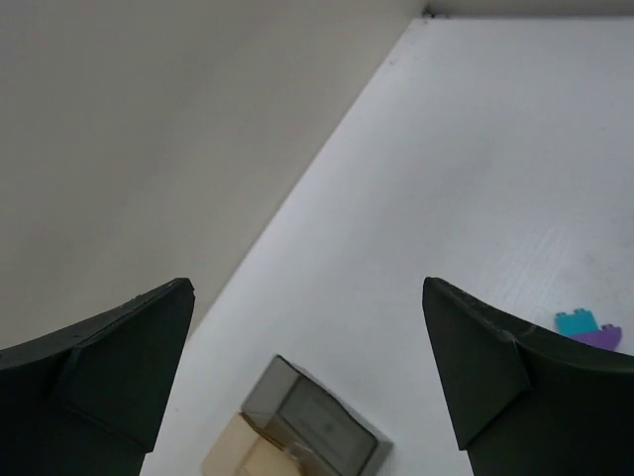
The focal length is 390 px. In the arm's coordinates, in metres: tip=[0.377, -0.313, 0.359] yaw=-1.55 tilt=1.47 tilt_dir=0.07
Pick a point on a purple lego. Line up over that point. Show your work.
Purple lego: at (606, 339)
Where the gripper would land: (461, 411)
Gap right in the image ≈ 0.144 m
Gap up in the image ≈ 0.044 m
Image right, in the arm's axes = (cos(yaw), sin(yaw)) = (cos(-1.55), sin(-1.55)) = (0.021, -1.000)
Image up, in the arm's axes = (-sin(yaw), cos(yaw)) = (1.000, 0.021)
Move = gap right · image right + gap up · image up = 0.144 · (0.021, -1.000) + 0.044 · (1.000, 0.021) = (0.047, -0.143) m
New position = tip + move = (0.377, -0.313) + (0.047, -0.143) = (0.424, -0.456) m
Distance to move = √(0.047² + (-0.143)²) = 0.151 m
Lined up already (within 0.02 m)? 0.151 ≥ 0.02, so no
